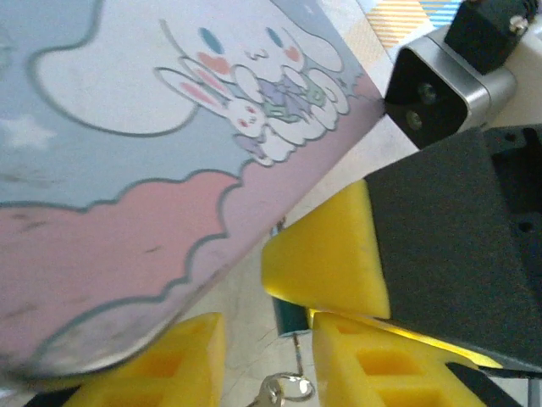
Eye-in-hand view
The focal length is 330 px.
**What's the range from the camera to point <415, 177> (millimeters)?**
78 millimeters

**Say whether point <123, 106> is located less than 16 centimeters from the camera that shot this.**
yes

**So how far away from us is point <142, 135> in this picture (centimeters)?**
6.5 centimeters

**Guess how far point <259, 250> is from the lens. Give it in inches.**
6.9 inches

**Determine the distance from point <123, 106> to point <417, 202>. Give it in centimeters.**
6.6 centimeters

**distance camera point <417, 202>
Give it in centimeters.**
7.5 centimeters

